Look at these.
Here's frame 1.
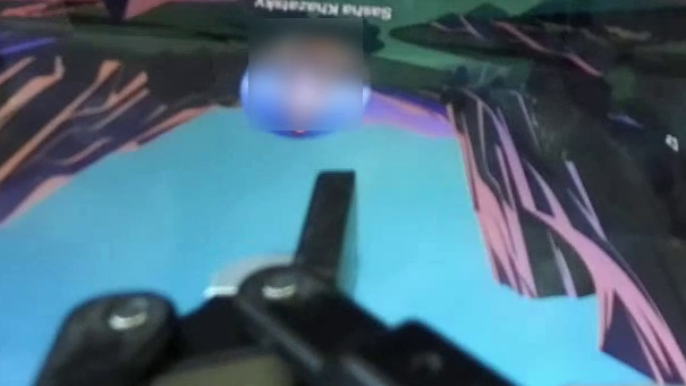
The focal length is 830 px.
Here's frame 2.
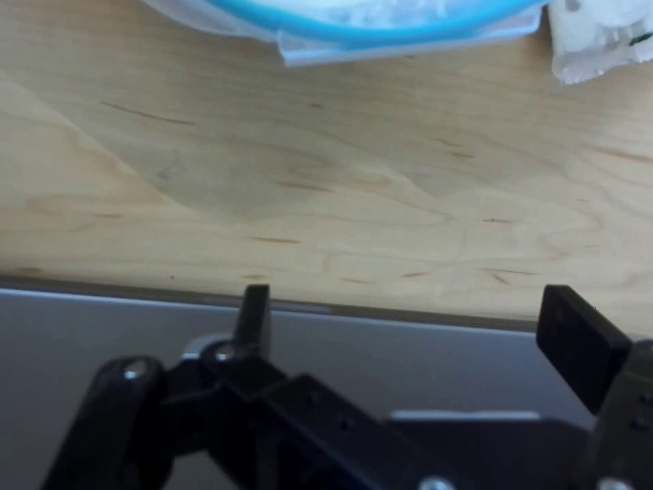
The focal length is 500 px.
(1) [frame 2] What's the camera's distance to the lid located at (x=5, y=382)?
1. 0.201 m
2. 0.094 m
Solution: 1
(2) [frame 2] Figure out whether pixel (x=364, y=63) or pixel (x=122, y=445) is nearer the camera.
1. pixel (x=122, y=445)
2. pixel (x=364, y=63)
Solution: 1
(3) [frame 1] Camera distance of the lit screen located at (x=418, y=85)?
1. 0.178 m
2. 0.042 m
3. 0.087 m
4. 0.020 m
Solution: 1
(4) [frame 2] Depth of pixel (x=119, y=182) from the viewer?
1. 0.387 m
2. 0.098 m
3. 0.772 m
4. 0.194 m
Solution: 4
